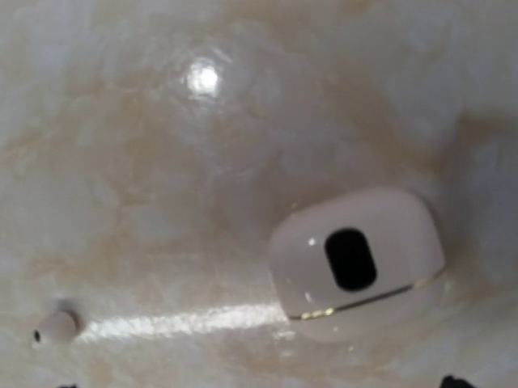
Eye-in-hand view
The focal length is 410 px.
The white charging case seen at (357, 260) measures 5 centimeters across.
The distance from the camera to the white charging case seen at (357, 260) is 11 centimeters.
